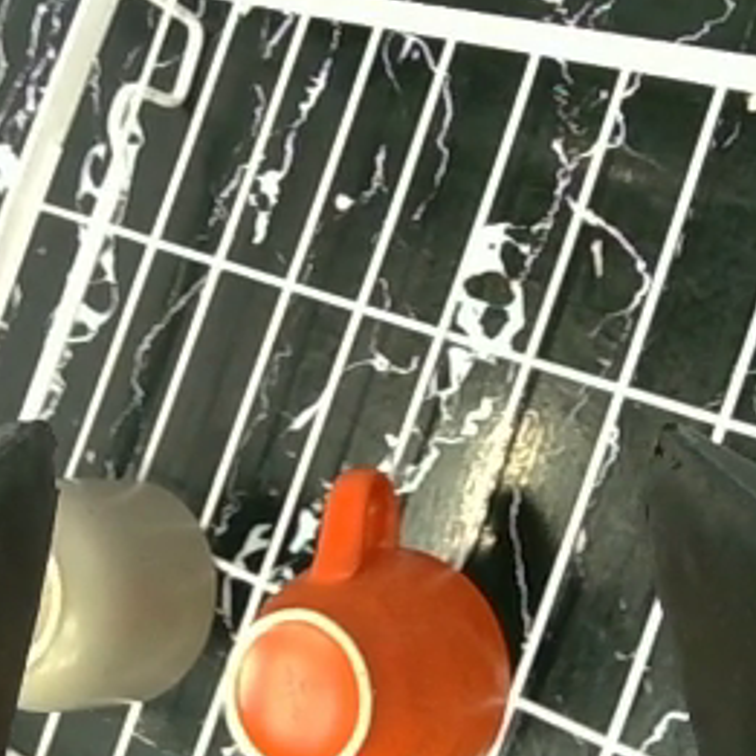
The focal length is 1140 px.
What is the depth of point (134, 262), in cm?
42.3
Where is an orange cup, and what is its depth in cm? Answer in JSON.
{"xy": [372, 682], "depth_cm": 24.8}
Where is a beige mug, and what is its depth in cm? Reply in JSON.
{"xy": [126, 595], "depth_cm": 29.8}
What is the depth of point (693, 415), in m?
0.32
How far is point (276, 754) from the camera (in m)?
0.25
